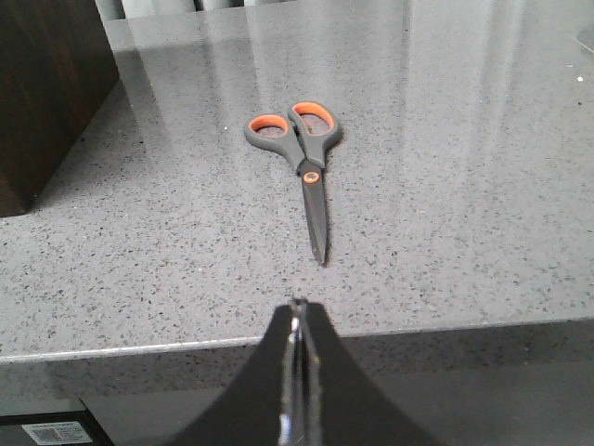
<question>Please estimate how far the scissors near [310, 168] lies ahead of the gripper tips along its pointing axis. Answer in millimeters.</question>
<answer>Approx. 228 mm.</answer>
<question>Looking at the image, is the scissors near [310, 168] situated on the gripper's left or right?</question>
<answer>Right.</answer>
